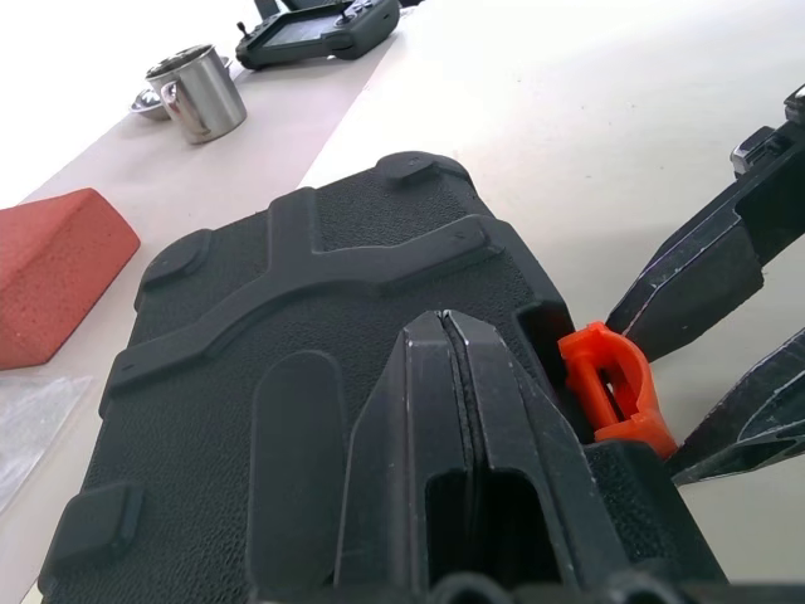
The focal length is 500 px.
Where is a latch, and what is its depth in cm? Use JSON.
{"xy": [606, 384], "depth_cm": 10.5}
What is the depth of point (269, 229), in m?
0.193
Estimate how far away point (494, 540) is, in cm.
6.0
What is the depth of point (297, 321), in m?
0.155
